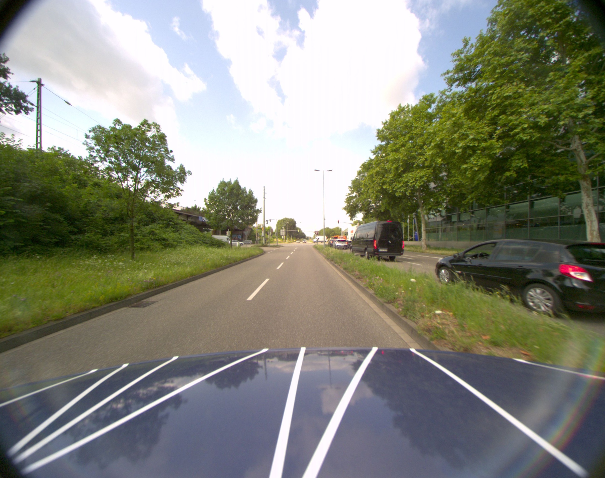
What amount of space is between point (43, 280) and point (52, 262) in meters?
3.21

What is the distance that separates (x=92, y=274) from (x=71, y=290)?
299 centimetres

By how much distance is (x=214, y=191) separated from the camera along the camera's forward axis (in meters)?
25.1

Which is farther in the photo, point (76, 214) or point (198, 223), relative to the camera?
point (198, 223)

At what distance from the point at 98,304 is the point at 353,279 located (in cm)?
695

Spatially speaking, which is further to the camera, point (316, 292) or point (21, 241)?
point (21, 241)

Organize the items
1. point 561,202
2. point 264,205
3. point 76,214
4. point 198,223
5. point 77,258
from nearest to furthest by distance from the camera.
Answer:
point 77,258, point 76,214, point 561,202, point 264,205, point 198,223

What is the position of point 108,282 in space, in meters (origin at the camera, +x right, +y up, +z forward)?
(-6.80, -1.42, 7.39)

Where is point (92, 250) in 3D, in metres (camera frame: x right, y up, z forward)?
(-11.11, -0.47, 11.18)

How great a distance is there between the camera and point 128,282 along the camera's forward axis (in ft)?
22.8

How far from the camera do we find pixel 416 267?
497 inches

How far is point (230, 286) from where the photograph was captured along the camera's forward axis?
25.6 ft

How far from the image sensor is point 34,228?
9.89 m

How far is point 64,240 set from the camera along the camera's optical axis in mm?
10603

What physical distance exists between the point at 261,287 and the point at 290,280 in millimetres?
1631

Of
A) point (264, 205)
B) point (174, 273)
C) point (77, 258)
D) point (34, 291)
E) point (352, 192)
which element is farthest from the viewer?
point (264, 205)

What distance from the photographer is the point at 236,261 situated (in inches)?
562

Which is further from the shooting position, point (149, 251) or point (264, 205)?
point (264, 205)

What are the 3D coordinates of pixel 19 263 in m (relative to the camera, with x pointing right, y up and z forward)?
(-11.25, -0.86, 8.40)

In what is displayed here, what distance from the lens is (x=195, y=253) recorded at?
55.2ft

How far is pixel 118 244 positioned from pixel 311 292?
535 inches

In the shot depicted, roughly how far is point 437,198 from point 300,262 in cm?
1542

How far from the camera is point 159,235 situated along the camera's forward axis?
16839 millimetres
